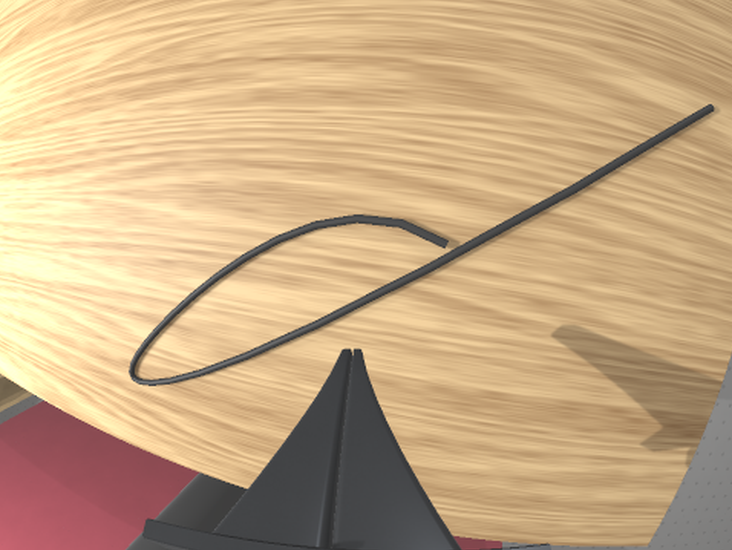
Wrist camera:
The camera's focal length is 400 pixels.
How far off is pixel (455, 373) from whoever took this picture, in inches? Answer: Around 7.1 inches.
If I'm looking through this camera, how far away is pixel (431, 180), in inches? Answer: Around 6.7 inches.
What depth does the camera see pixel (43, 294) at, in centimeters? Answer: Around 24.5 centimeters.
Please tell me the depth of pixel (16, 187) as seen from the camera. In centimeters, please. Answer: Around 24.2 centimeters.
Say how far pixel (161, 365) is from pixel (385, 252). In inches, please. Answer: Around 6.1 inches.
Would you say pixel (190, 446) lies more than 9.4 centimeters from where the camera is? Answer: Yes.
